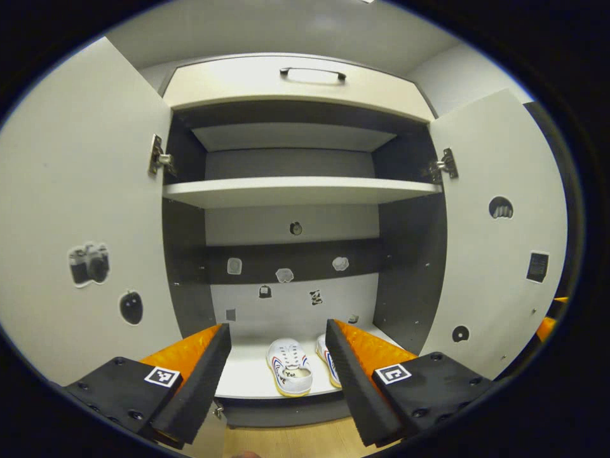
How far off is the spot at (268,92) from the spot at (348,286) (meters)? Roughly is fine. Answer in a sentence. -> My estimate is 0.58m.
Compared with the spot at (348,286), is the spot at (161,126) closer to the camera? Yes or no? -> yes
Camera-to-spot at (391,232) range (meters)? Roughly is fine. Tell me briefly. -> Maybe 0.53m.
Am I right that the spot at (268,92) is closer to the camera than the spot at (231,167), or not? Yes or no? -> yes
How much farther away does the spot at (316,236) sit than the spot at (114,252) (meters)? Roughly is fine. Answer in a sentence. -> The spot at (316,236) is 0.42m farther back.
